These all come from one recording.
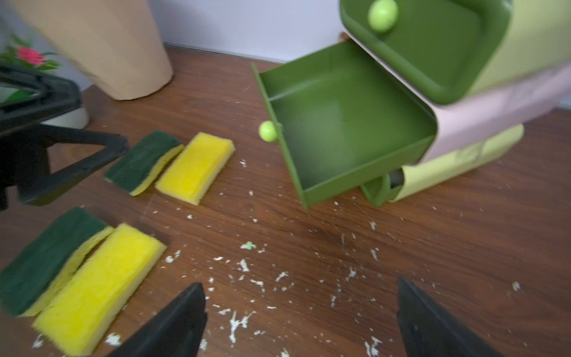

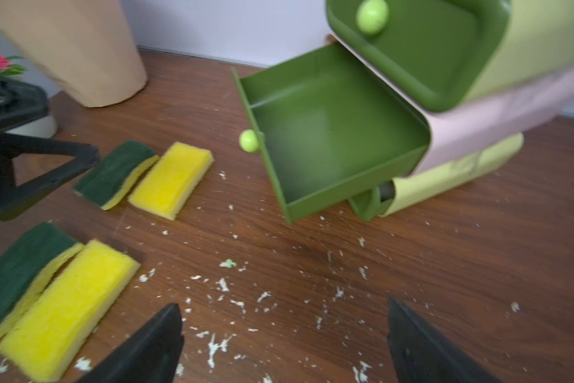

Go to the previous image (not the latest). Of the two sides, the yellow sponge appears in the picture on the left.
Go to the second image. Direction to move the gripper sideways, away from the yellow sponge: right.
